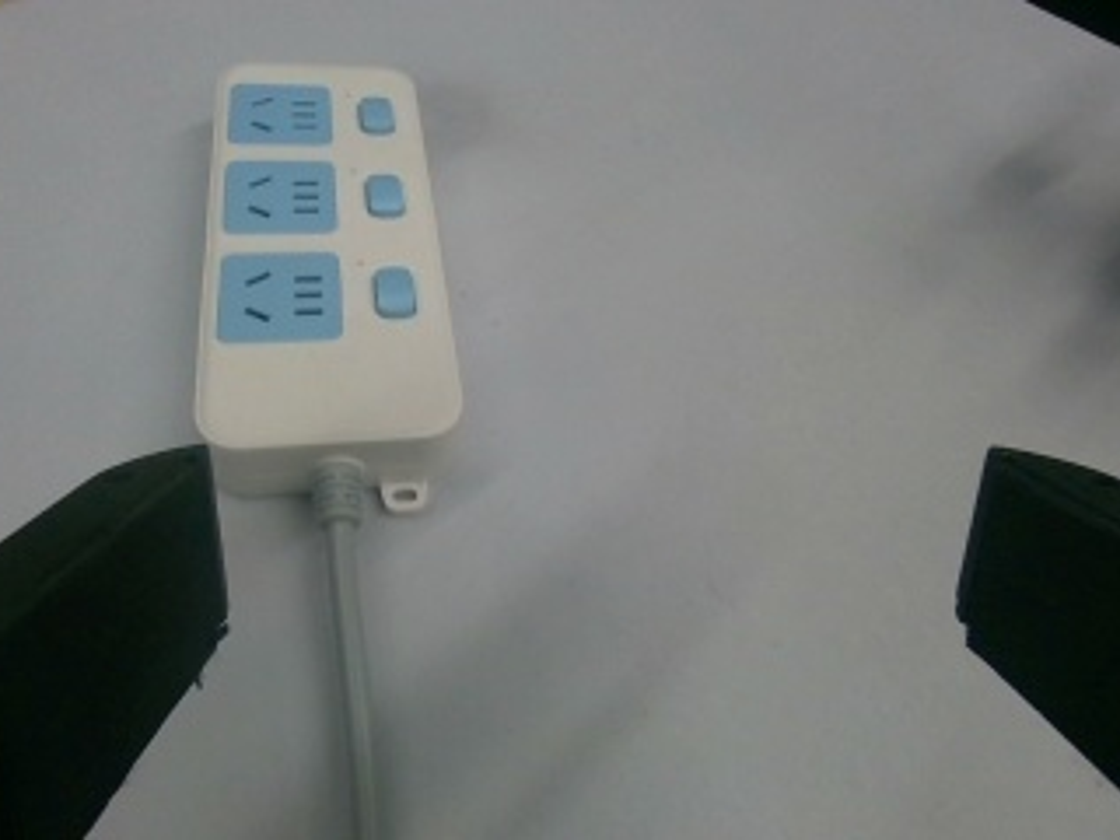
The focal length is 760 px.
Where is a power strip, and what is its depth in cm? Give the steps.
Pixel: (323, 260)
Endpoints: (204, 288), (446, 288)
Span in pixels = 446 - 204 = 242 px
Physical span: about 6.9 cm
Distance = focal length * physical span / span in pixels = 760 * 6.9 / 242 = 21.7 cm
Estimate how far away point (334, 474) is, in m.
0.199
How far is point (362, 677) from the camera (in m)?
0.186
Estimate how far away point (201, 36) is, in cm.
32.6
